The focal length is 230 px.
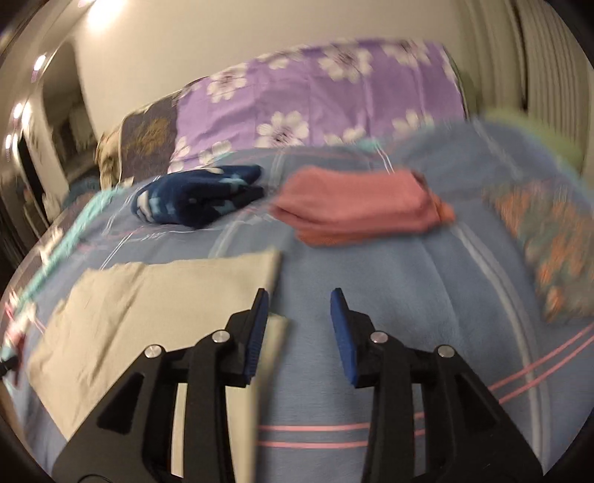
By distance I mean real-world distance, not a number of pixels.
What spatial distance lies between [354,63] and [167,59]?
43.77 inches

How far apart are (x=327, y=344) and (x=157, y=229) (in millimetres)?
422

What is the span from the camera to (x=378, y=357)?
6.9cm

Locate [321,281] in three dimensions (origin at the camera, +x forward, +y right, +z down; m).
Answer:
(0.218, 0.023, 0.045)

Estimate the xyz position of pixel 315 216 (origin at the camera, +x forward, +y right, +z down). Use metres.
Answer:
(0.254, 0.020, -0.021)

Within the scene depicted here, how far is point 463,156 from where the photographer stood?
42.2 centimetres

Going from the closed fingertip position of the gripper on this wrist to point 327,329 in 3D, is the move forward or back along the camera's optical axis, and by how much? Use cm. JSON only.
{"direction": "forward", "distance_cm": 4.7}

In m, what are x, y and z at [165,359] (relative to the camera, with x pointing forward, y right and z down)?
(0.063, -0.047, 0.044)

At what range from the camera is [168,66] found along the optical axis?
94.2 centimetres

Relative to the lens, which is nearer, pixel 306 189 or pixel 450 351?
pixel 450 351

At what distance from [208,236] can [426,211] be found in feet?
1.007

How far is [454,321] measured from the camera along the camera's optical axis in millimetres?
138

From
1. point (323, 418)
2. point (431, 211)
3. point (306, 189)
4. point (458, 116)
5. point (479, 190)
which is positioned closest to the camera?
point (323, 418)

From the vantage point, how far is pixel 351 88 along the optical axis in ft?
2.712

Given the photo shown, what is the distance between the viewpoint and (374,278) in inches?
7.97

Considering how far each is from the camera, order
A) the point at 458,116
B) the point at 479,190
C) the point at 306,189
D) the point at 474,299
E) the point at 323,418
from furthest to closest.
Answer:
the point at 458,116, the point at 479,190, the point at 306,189, the point at 474,299, the point at 323,418

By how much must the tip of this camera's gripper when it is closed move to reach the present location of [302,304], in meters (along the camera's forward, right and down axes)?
(0.074, 0.003, 0.027)

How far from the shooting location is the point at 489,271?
0.153 m

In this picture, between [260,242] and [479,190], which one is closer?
[260,242]

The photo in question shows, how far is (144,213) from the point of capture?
0.477 metres

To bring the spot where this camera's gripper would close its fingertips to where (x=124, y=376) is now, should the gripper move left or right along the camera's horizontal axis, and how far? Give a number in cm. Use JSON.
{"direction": "left", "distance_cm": 6.0}

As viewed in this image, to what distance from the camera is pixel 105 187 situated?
1.040 meters

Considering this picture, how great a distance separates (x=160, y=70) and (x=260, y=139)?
36.47 inches

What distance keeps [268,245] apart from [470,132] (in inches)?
24.22

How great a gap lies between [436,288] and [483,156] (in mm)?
471

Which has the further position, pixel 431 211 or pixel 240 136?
pixel 240 136

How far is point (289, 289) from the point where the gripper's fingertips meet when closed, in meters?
0.093
